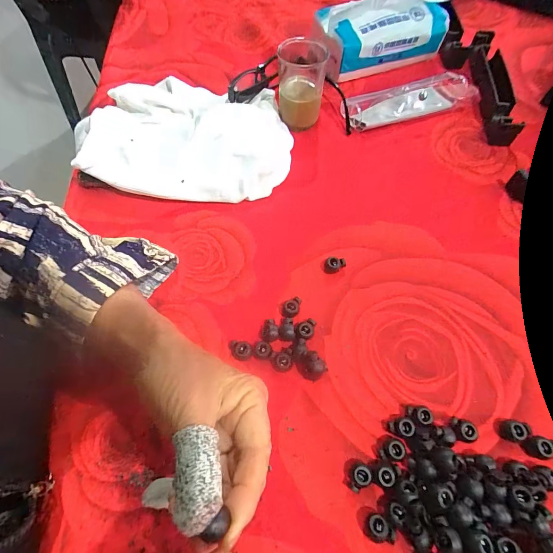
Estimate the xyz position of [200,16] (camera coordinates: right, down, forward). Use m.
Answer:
(-0.119, -0.409, 0.493)

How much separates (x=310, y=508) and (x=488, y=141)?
1.366ft

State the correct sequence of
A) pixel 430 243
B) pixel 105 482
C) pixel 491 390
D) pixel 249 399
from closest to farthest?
pixel 249 399, pixel 105 482, pixel 491 390, pixel 430 243

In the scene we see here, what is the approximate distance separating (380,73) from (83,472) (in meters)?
0.54

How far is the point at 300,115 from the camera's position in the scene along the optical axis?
15.02 inches

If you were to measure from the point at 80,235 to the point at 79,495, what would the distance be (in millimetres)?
194

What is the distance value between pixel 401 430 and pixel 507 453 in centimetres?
8.0

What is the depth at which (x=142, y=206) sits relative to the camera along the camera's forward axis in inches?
13.17

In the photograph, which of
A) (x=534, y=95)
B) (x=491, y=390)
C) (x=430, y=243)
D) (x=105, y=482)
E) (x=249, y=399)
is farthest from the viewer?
(x=534, y=95)

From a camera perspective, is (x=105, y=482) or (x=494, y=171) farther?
(x=494, y=171)

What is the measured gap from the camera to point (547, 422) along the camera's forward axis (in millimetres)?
238

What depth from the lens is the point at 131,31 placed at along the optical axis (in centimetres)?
49.2

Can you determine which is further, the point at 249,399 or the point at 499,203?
the point at 499,203

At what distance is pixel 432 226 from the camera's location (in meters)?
0.32

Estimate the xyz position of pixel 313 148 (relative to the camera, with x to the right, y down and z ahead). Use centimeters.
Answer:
(4.4, -14.9, 36.5)

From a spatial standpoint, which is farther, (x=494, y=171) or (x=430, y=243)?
(x=494, y=171)

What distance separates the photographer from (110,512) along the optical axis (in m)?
0.21

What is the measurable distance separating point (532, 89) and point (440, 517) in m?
0.52

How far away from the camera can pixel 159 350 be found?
20.6cm

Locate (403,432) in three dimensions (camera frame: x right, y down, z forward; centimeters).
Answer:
(9.3, 11.4, 23.0)

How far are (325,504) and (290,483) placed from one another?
0.03 meters

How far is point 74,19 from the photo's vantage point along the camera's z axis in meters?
0.73

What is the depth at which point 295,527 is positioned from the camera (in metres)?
0.21
